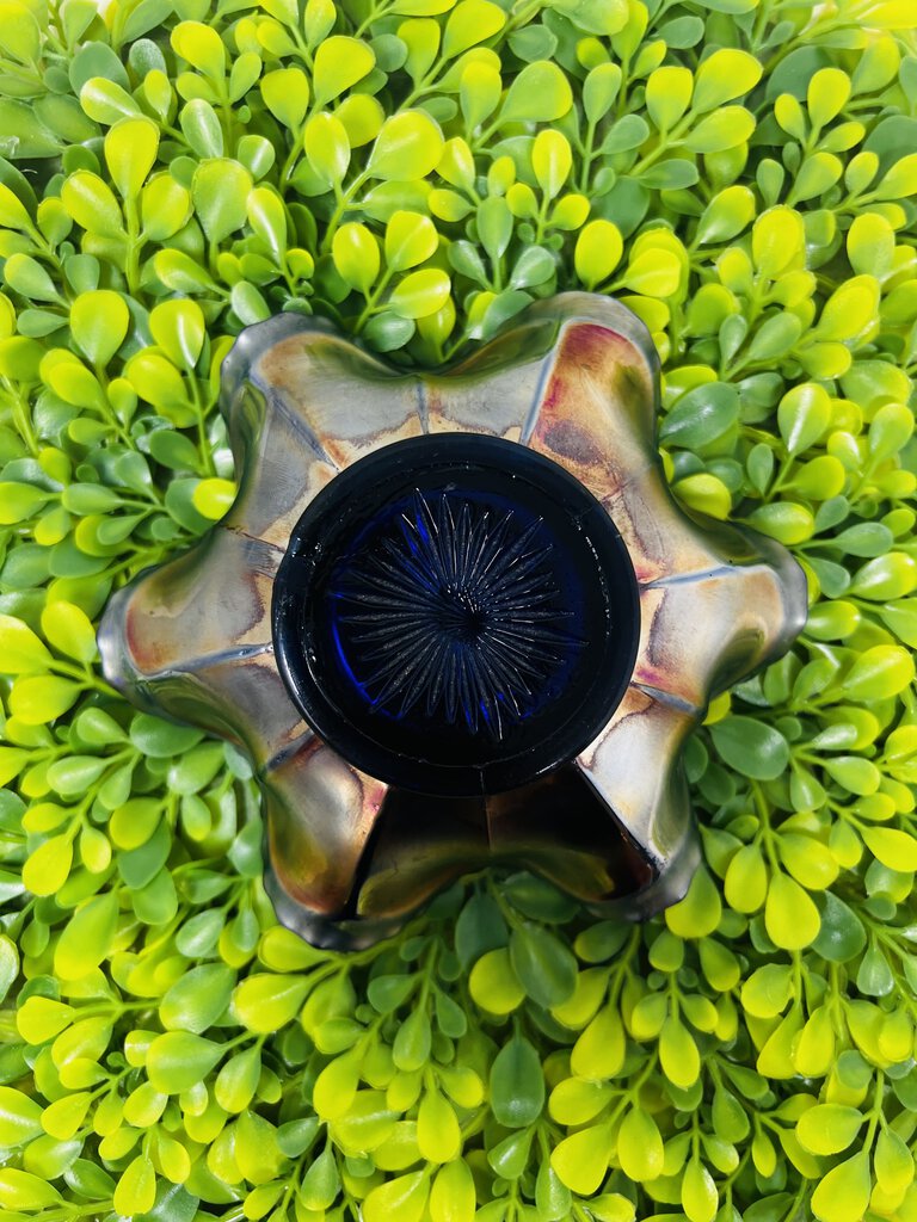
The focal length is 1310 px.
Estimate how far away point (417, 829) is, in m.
0.280
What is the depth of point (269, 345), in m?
0.298
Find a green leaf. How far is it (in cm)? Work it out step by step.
Pixel: (516, 1084)
Opposite edges: (516, 1128), (517, 1032)
Apparent size = sqrt((517 - 516)^2 + (1128 - 1032)^2) = 96 px
Actual size: about 2.2 cm
Distance from the camera = focal length * actual size / apparent size = 1310 * 2.2 / 96 = 30.0 cm
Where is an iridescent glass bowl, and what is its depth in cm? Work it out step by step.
Pixel: (456, 621)
Opposite edges: (118, 592), (779, 650)
Apparent size = sqrt((779 - 118)^2 + (650 - 592)^2) = 664 px
Actual size: about 14.2 cm
Distance from the camera = focal length * actual size / apparent size = 1310 * 14.2 / 664 = 28.0 cm
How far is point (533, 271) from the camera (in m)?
0.309
